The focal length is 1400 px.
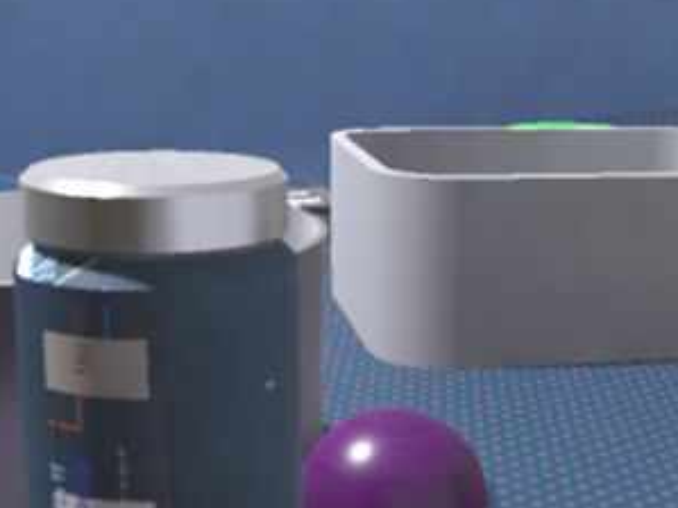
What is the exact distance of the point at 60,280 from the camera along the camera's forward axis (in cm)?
28.3

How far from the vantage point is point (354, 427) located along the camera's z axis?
1.308 ft

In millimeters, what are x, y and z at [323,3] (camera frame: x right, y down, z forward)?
(-15, -259, 1481)

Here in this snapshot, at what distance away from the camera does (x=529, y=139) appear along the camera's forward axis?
0.835 metres

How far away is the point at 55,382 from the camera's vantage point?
0.288 m

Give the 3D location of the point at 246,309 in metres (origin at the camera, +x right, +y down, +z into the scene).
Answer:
(-0.019, 0.011, 0.286)

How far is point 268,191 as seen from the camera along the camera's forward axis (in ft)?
0.953

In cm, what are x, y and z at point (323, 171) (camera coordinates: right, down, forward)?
(-1.4, -7.5, 129.4)

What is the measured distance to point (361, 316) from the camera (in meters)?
0.702

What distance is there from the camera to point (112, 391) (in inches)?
11.10

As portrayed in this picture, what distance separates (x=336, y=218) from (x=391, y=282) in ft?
0.423

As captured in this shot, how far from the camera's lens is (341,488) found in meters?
0.387

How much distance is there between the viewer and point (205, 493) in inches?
11.34
